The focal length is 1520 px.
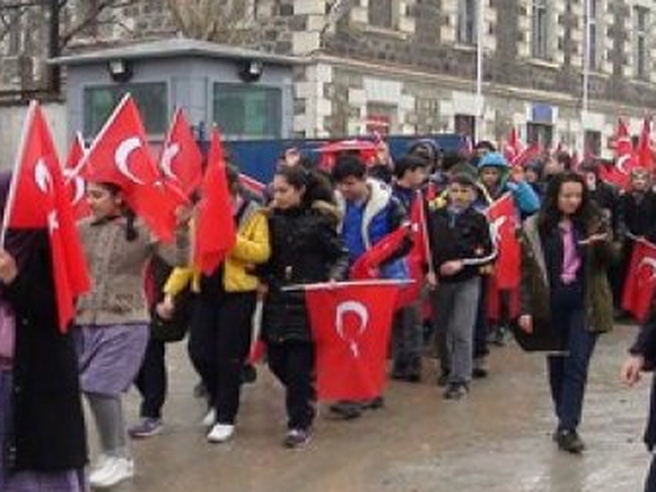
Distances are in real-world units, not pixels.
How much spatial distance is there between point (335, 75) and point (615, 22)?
13.0m

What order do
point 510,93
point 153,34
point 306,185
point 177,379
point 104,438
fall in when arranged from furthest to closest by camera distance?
point 510,93 → point 153,34 → point 177,379 → point 306,185 → point 104,438

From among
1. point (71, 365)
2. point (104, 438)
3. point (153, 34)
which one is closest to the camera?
point (71, 365)

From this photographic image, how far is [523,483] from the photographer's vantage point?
310 inches

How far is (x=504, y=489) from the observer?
25.4 feet

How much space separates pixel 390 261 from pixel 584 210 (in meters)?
1.68

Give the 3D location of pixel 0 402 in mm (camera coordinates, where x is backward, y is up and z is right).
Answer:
(-5946, -623, -1296)

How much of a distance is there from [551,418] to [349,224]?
5.91 ft

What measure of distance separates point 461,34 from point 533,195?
1952 centimetres

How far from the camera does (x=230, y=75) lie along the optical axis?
57.1 feet

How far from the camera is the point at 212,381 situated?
9.28 metres

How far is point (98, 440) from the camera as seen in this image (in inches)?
326

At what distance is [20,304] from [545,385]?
6.04m

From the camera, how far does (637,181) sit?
1442cm

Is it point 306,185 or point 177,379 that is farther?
point 177,379

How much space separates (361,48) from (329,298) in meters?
20.1

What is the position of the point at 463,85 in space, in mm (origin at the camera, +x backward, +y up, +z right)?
(-31897, 3312, 2764)

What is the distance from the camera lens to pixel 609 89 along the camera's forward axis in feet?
126

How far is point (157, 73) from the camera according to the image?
674 inches

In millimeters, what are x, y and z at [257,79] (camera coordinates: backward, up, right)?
(-17915, 1956, -831)

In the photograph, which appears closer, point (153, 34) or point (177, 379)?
point (177, 379)

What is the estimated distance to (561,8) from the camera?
1408 inches

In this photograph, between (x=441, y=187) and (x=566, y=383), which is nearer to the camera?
(x=566, y=383)
